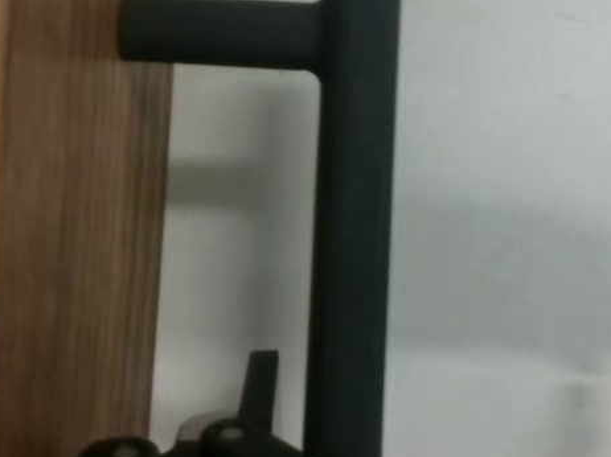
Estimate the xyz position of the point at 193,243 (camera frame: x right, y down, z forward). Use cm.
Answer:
(-3.1, 0.4, 22.1)

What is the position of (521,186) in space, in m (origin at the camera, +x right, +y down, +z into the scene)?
(0.059, -0.011, 0.217)

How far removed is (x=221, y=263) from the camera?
0.721ft

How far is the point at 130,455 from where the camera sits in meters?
0.122

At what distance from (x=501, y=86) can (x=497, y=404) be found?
0.087 meters

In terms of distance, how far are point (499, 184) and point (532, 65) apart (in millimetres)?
34

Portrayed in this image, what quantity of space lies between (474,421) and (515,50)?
0.102m

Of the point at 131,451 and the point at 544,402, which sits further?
the point at 544,402

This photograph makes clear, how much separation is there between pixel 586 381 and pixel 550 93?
0.257 feet

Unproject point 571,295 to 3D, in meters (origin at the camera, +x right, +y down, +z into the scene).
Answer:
(0.071, 0.018, 0.212)

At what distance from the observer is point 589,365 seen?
210mm

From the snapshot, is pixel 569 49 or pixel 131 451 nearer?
pixel 131 451

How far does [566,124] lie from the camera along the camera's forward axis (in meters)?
0.217

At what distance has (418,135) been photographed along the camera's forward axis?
0.221 m

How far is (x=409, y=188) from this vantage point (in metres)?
0.219

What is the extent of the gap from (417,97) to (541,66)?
3.5 centimetres

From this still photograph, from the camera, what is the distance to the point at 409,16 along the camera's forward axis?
224 mm

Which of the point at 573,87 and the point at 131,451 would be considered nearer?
the point at 131,451

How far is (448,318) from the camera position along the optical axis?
214 millimetres

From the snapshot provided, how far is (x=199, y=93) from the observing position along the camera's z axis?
226mm
